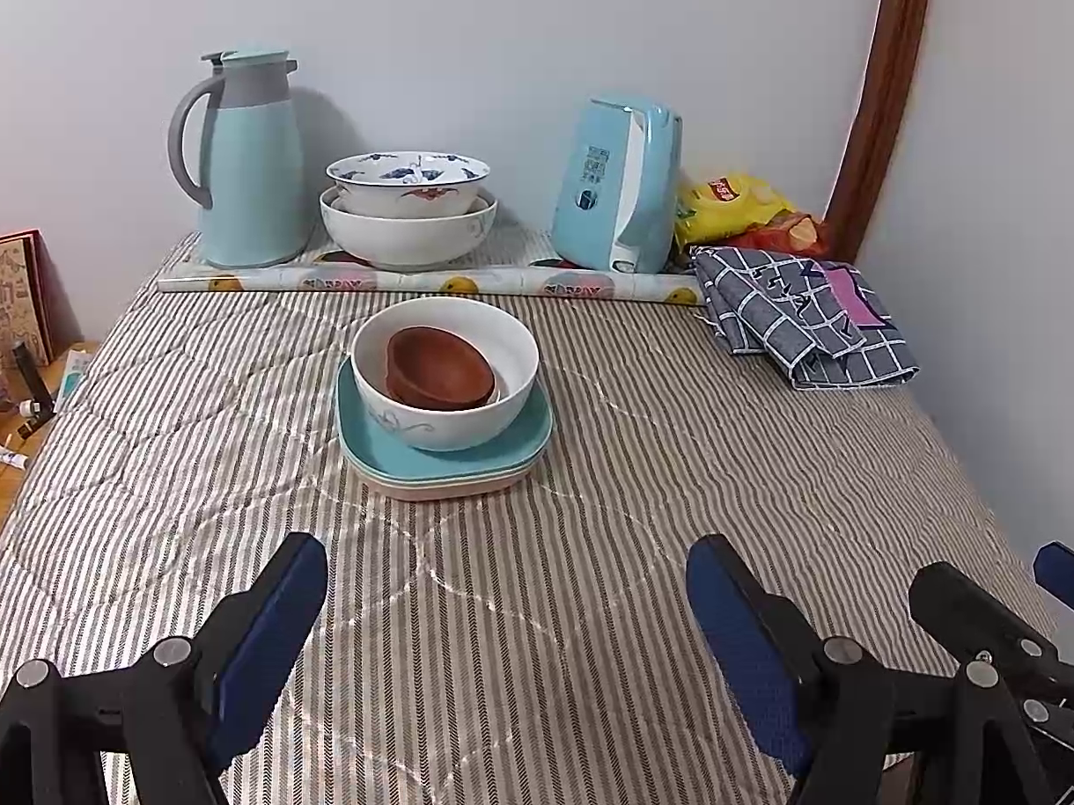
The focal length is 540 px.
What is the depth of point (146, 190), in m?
0.577
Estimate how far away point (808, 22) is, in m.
0.549
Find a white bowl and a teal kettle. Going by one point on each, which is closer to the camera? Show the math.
White bowl: pixel (508, 347), depth ≈ 37.3 cm
Teal kettle: pixel (249, 192), depth ≈ 49.0 cm
Compare the depths: 37.3 < 49.0
Answer: white bowl
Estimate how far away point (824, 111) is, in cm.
64.0
